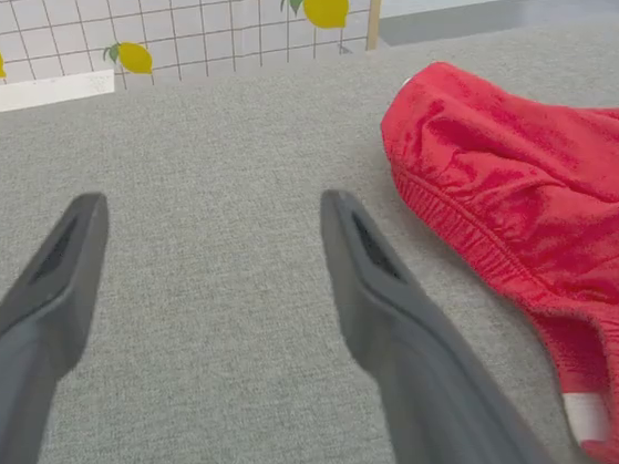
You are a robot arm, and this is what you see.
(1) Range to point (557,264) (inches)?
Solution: around 10.1 in
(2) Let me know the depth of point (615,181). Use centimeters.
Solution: around 27.4 cm
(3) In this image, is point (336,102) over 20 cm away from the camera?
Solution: yes
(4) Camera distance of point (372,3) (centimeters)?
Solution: around 94.3 cm
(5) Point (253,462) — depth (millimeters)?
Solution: around 204 mm
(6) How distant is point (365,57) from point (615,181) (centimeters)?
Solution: around 24.1 cm
